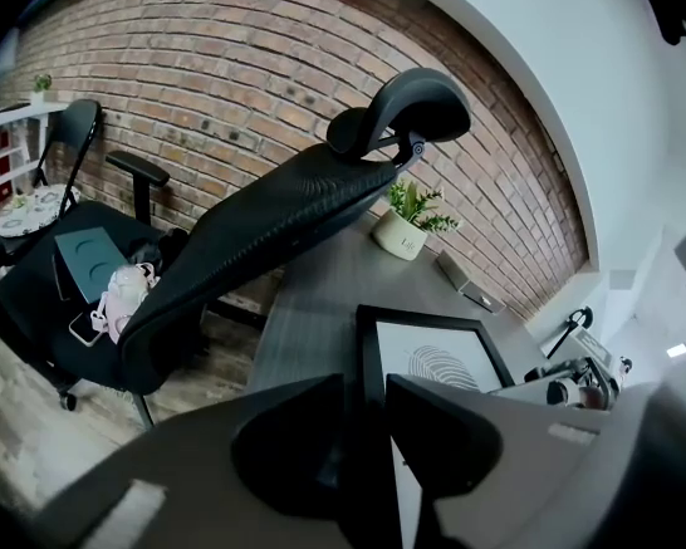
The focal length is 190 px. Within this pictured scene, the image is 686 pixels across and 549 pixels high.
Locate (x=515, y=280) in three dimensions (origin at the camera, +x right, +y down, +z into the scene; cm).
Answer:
(96.1, 2.2, 81.7)

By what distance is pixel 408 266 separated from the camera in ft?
1.32

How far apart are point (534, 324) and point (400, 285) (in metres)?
1.58

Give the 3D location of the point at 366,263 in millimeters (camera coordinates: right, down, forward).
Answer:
(37, -18, 302)

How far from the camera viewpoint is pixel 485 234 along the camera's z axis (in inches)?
26.01

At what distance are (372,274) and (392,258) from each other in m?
0.13

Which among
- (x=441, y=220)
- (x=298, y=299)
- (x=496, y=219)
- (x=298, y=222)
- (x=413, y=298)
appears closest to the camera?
(x=298, y=222)

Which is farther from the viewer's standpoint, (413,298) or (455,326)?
(413,298)

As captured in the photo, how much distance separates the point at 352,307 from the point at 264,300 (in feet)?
2.44

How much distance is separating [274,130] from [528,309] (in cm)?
173.6

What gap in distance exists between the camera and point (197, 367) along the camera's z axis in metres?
0.64

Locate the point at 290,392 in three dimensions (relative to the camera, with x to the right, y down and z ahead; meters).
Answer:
(-0.022, 0.047, 0.067)

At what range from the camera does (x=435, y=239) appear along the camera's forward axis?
2.218 ft

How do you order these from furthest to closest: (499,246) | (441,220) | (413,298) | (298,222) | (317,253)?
(499,246) → (441,220) → (413,298) → (317,253) → (298,222)

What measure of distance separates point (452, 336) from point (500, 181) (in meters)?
0.72

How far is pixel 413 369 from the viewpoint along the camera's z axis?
0.440 feet

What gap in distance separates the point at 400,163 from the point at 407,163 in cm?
1.4

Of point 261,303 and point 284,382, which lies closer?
point 284,382

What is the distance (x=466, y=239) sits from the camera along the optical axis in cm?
67.4

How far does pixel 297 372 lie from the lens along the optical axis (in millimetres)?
116

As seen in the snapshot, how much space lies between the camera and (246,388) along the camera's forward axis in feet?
0.31

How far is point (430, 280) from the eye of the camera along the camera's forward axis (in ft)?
1.34

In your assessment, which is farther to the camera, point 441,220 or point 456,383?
point 441,220
